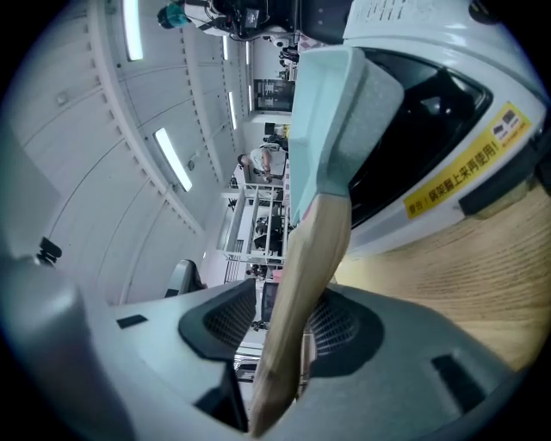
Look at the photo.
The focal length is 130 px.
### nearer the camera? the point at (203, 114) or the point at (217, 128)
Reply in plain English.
The point at (203, 114) sits closer.

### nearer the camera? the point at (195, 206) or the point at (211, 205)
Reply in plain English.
The point at (195, 206) sits closer.

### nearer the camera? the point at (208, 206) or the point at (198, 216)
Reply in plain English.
The point at (198, 216) sits closer.

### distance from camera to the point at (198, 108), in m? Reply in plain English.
Its depth is about 2.23 meters.

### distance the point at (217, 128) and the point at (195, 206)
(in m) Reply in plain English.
Best guess: 2.49 meters.

